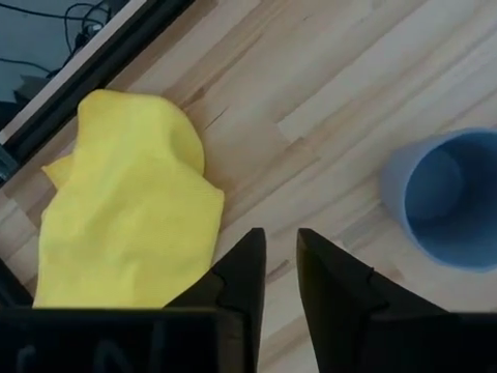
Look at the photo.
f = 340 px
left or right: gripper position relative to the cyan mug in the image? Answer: left
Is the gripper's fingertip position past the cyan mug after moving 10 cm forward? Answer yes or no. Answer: No.
